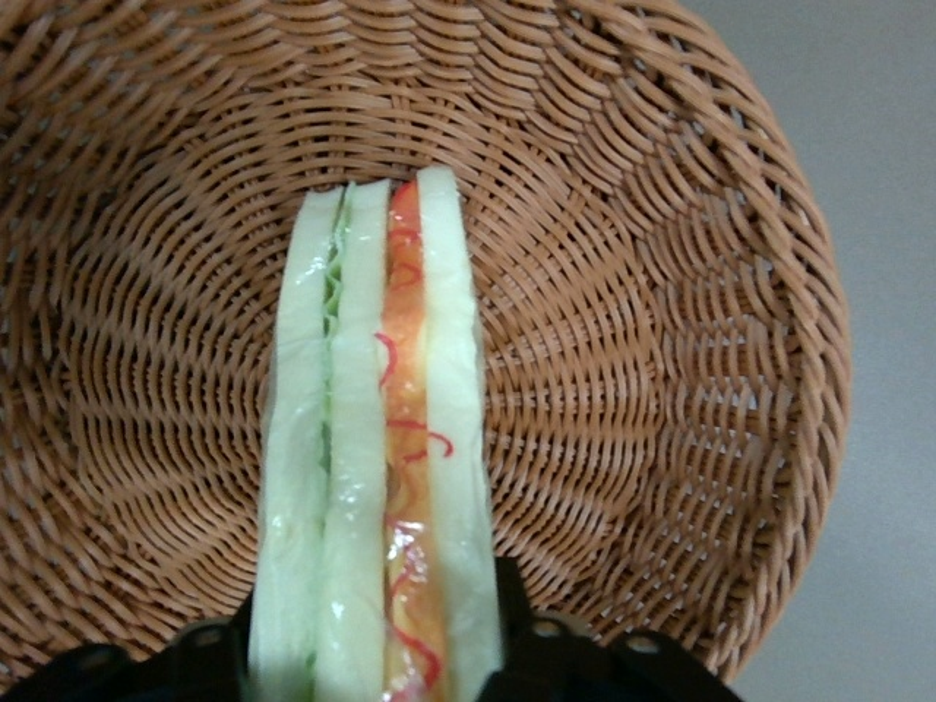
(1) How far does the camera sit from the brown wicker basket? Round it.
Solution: 0.20 m
